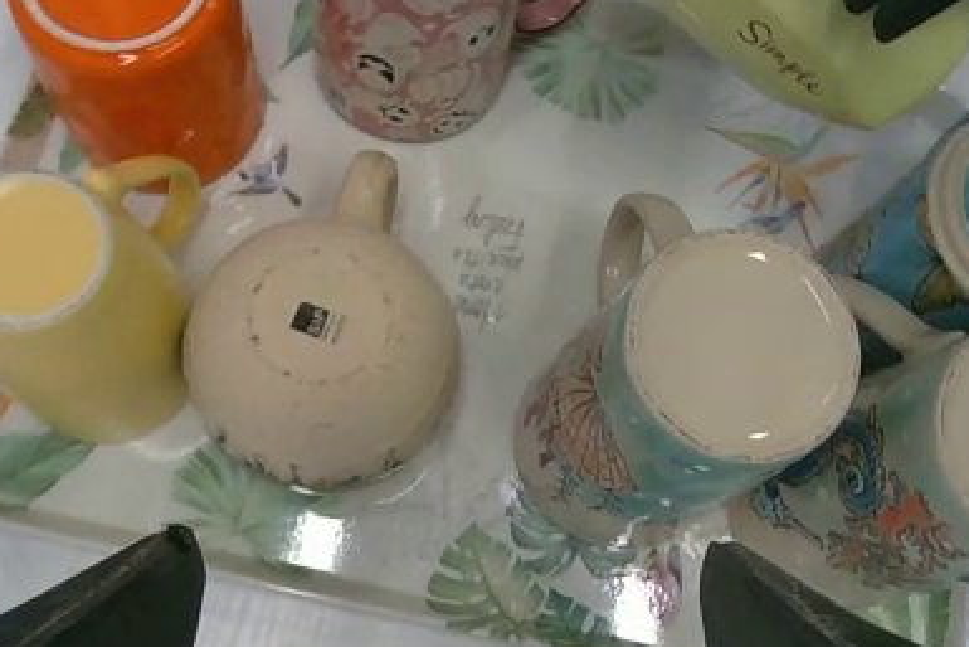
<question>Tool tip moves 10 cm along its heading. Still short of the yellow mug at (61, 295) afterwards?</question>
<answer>yep</answer>
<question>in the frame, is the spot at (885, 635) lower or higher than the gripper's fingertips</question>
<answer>lower</answer>
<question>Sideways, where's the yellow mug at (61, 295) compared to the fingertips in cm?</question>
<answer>left: 12.9 cm</answer>
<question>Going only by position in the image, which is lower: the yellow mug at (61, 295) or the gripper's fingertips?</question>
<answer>the gripper's fingertips</answer>
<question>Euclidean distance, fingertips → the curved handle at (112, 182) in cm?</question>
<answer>around 24.8 cm</answer>
